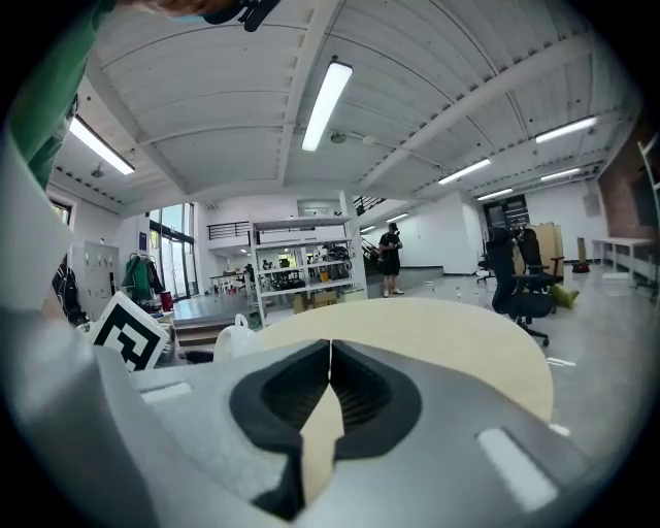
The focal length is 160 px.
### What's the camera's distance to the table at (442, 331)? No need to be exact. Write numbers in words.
Forty-five centimetres.

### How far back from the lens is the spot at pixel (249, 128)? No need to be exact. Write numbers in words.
One hundred forty-nine centimetres.

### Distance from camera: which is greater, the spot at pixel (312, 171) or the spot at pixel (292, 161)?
The spot at pixel (312, 171).

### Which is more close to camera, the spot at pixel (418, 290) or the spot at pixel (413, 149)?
The spot at pixel (413, 149).

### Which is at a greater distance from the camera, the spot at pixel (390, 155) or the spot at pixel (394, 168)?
The spot at pixel (394, 168).

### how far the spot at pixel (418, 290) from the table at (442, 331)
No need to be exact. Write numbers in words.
Three hundred seventy-two centimetres.

